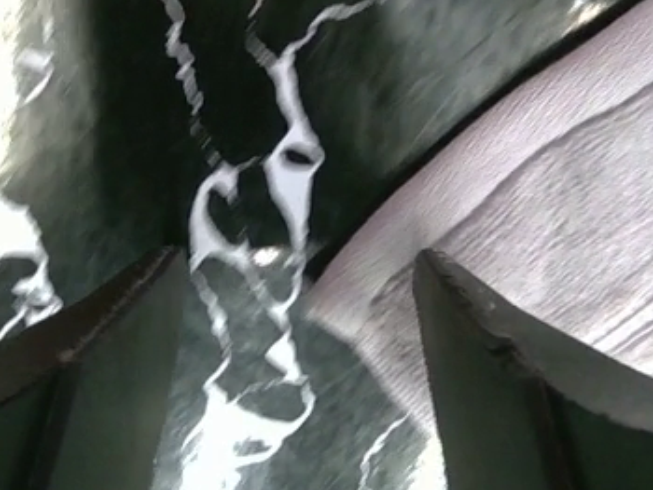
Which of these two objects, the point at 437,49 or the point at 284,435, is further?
the point at 284,435

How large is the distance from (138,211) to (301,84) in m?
0.04

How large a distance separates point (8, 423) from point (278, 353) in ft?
0.34

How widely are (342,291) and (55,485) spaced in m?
0.09

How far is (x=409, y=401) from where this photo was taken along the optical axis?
181mm

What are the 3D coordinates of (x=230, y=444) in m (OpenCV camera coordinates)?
(-0.023, 0.047, 0.178)

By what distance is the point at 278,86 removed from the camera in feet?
0.45

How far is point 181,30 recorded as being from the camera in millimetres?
130

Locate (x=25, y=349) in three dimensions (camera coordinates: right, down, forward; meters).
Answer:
(-0.038, 0.013, 0.091)

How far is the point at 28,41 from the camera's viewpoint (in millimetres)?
126

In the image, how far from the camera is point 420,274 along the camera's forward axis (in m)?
0.15

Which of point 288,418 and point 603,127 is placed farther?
point 288,418

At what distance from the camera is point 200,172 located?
0.14 meters

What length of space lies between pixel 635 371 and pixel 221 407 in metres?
0.10

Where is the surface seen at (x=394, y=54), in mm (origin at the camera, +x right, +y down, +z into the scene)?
(13, -37, 139)

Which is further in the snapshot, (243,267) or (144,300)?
(243,267)

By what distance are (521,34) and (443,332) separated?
0.06 m

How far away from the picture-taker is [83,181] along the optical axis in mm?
140

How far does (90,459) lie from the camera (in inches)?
3.59

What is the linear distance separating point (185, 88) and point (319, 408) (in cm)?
8.4

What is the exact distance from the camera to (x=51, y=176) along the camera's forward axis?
138 millimetres

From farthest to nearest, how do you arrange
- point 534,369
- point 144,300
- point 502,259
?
1. point 502,259
2. point 144,300
3. point 534,369

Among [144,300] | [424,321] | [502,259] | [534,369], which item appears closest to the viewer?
[534,369]
